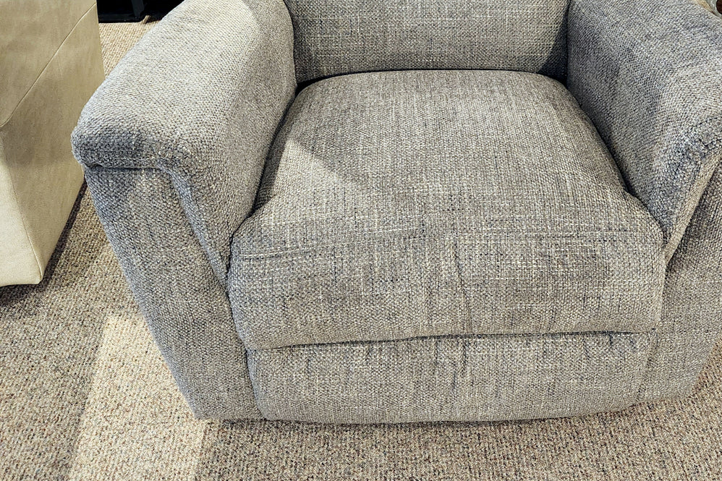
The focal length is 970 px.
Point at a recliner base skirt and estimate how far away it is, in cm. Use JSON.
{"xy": [453, 377], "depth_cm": 132.9}
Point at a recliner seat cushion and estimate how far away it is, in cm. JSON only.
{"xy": [441, 218], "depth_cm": 125.2}
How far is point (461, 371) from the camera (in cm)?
132.3
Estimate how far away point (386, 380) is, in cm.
132.7
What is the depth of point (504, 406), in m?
1.37
